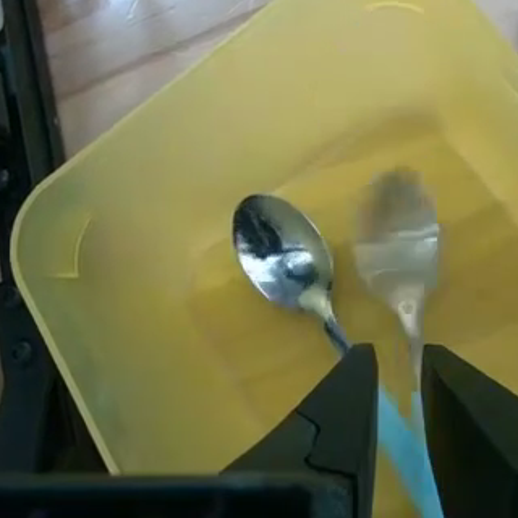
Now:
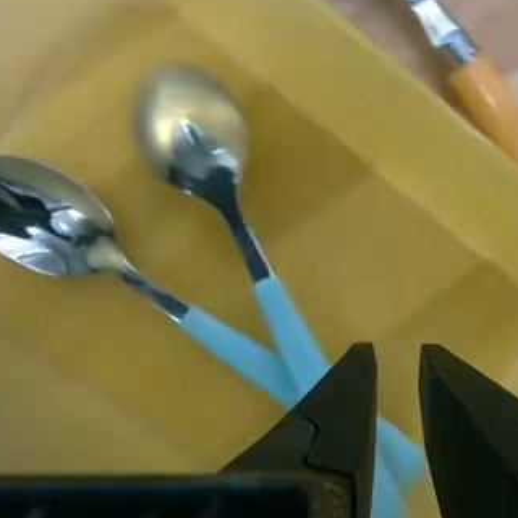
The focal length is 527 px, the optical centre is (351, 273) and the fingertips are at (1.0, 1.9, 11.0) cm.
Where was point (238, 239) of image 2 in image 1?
[410, 337]
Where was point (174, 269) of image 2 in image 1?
[365, 337]
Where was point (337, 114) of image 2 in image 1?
out of view
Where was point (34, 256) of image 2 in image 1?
[264, 282]
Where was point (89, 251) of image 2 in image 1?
[304, 291]
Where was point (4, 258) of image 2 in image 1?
[244, 275]
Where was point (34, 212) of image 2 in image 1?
[274, 249]
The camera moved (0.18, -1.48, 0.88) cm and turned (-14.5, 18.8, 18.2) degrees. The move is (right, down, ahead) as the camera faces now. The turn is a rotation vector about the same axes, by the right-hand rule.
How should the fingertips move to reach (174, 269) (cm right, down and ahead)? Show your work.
Same point in image 1: (365, 337)
Lens distortion: small
Without the rotation = (365, 337) rotated by (14.5, -18.8, -18.2) degrees = (188, 224)
Parallax in y = 224 - 269 = -45 px
Pixels from centre = 224 - 273 = -49 px
Depth = (focal length × move down - pixels from centre × move ahead) / parallax = (527 × (-1.48) - (-49) × 0.88) / (-45) = (-779.96 - (-43.12)) / (-45) = -736.84 / (-45) = 16.4 cm
Right of the camera = (x - centre x) × depth / focal length = (174 - 351) × 16.4 / 527 = -5.5 cm
Down from the camera = (y - centre y) × depth / focal length = (269 - 273) × 16.4 / 527 = -0.1 cm
From the fingertips = (right, down, depth) - fingertips = (-5.5, -0.1, 16.4) - (1.0, 1.9, 11.0) = (-6.5, -2.0, 5.4) cm
If I closed now, would that point be between the fingertips? no
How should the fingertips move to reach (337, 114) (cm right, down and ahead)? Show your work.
Same point in image 1: out of view, so can't triangulate
Depth by eye ≈ 16.1 cm
Right of the camera = (x - centre x) × depth / focal length = (337 - 351) × 16.1 / 527 = -0.4 cm
Down from the camera = (y - centre y) × depth / focal length = (114 - 273) × 16.1 / 527 = -4.9 cm
From the fingertips = (right, down, depth) - fingertips = (-0.4, -4.9, 16.1) - (1.0, 1.9, 11.0) = (-1.4, -6.8, 5.1) cm
If I closed now, would that point be between the fingertips? no
